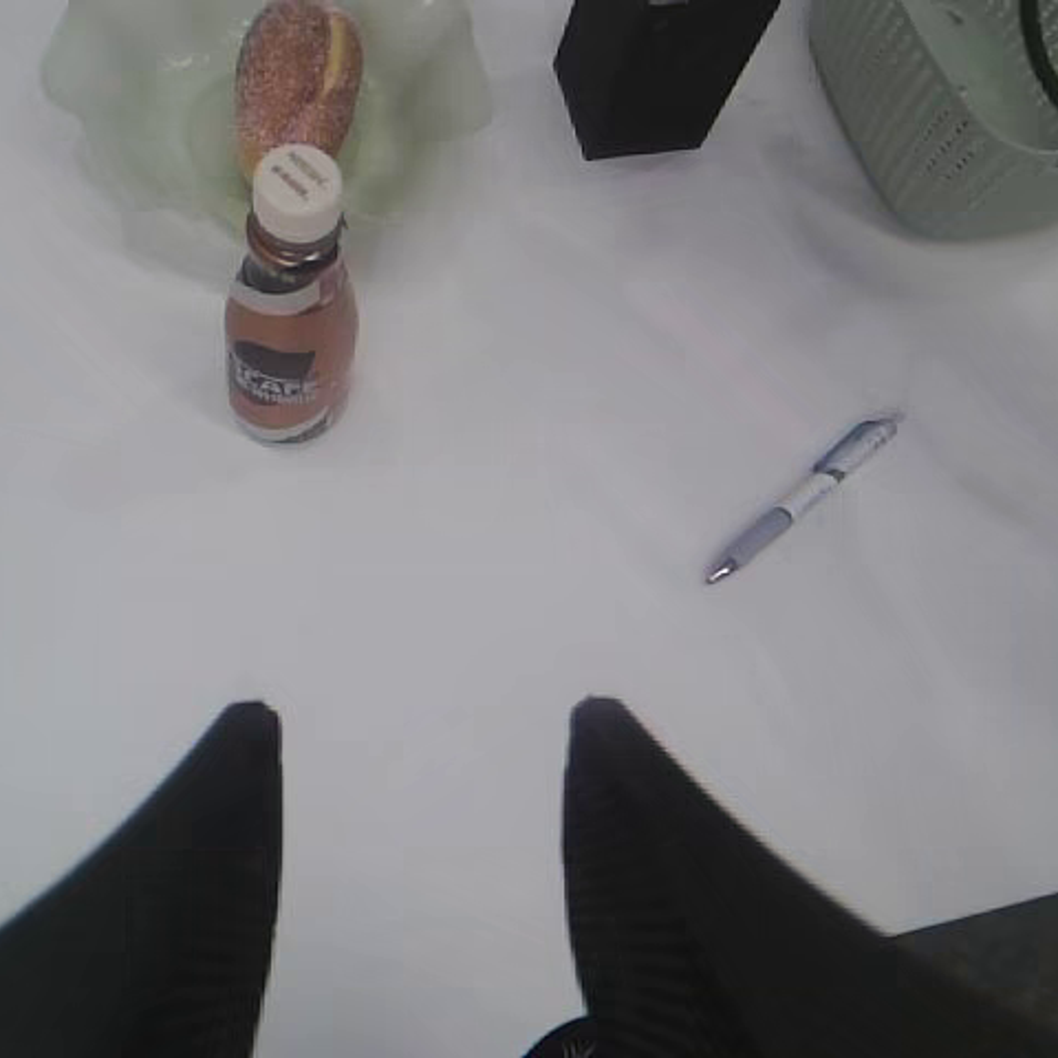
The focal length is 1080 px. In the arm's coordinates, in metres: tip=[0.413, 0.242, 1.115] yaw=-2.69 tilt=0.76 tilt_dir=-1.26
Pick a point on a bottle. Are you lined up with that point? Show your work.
Bottle: pixel (294, 320)
Where the gripper would land if it went straight down: (294, 892)
Offset right in the image ≈ -0.014 m
Offset up in the image ≈ 0.209 m
Image right, in the arm's axes = (cos(yaw), sin(yaw)) = (cos(-2.69), sin(-2.69)) = (-0.900, -0.436)
Image up, in the arm's axes = (-sin(yaw), cos(yaw)) = (0.436, -0.900)
Move = offset right × image right + offset up × image up = -0.014 × (-0.900, -0.436) + 0.209 × (0.436, -0.900) = (0.104, -0.182) m
Target = tip + move = (0.413, 0.242) + (0.104, -0.182) = (0.517, 0.060) m
Length of the move = √(0.104² + (-0.182)²) = 0.210 m
Lined up (within 0.02 m)? 0.210 ≥ 0.02, so no
